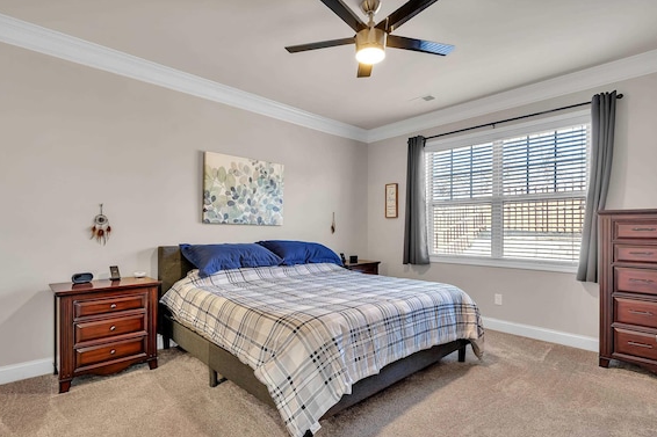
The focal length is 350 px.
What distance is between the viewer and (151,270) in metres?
3.27

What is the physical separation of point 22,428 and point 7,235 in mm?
1415

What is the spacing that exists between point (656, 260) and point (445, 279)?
212 centimetres

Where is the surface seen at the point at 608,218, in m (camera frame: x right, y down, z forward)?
(2.31, 0.00, 2.90)

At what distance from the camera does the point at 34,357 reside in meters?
2.65

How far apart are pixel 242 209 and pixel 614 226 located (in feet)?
11.4

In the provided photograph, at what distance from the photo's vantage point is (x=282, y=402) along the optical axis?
1745 mm

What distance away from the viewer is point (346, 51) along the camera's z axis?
9.84 ft

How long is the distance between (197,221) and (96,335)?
1.41 m

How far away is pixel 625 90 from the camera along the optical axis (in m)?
3.25

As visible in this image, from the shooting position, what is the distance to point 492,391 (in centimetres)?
248

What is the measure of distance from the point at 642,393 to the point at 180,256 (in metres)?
3.87

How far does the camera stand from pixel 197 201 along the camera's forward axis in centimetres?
360

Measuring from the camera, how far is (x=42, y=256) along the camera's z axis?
2.70m

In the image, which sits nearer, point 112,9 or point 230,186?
point 112,9

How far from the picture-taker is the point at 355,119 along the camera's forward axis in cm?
485

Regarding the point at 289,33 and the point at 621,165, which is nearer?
the point at 289,33

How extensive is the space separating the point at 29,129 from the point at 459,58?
3593 mm

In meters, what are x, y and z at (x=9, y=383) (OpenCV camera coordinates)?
(-2.39, 1.23, 2.50)

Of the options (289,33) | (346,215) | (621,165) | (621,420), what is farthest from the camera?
(346,215)

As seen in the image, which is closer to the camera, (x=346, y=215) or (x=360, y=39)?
(x=360, y=39)

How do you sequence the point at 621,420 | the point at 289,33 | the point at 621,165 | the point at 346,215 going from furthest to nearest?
the point at 346,215 > the point at 621,165 > the point at 289,33 > the point at 621,420

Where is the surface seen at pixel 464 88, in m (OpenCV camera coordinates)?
(1.46, -1.40, 3.80)
